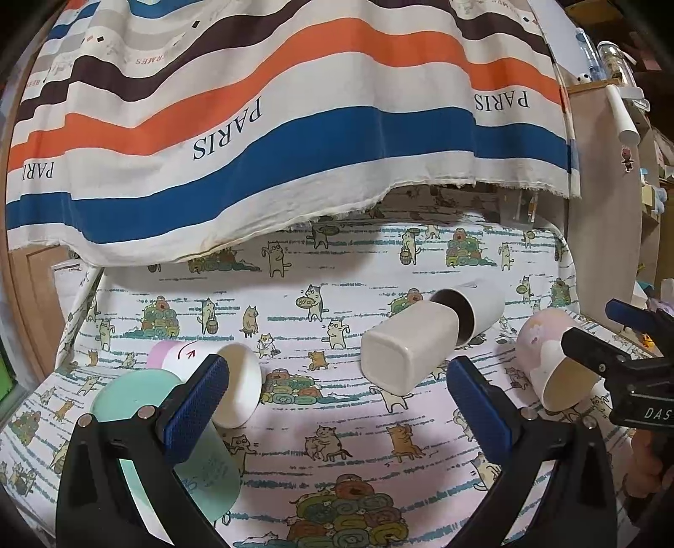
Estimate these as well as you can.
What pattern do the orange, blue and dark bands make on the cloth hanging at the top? Stripes
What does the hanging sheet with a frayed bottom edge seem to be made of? Woven fabric
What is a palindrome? A palindrome is a word or phrase that reads the same forwards and backwards, such as 'level'.
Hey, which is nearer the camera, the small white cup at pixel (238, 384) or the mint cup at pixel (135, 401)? mint cup
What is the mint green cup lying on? The mint green cup is lying on a white cloth printed with cartoon animals.
